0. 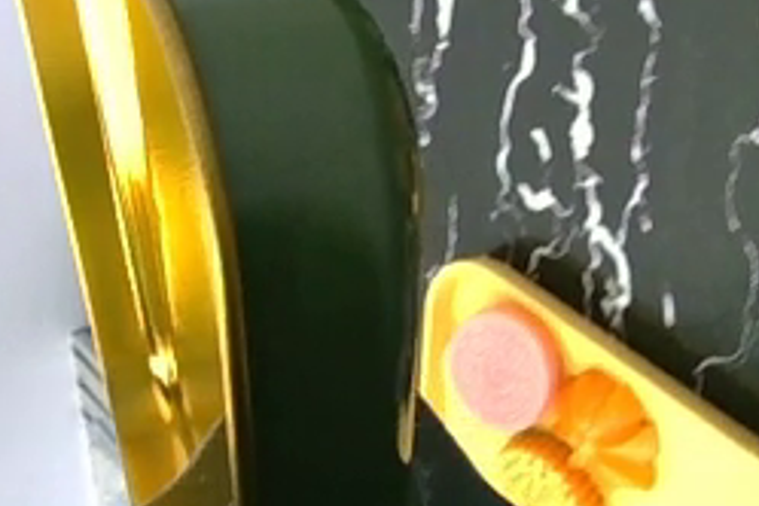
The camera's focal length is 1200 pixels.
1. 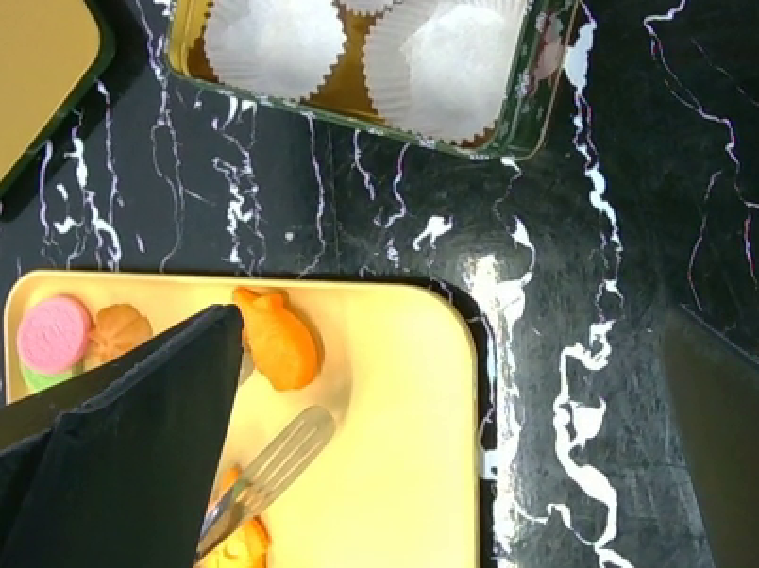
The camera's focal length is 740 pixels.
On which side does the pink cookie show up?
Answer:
left
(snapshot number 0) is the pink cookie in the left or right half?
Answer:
right
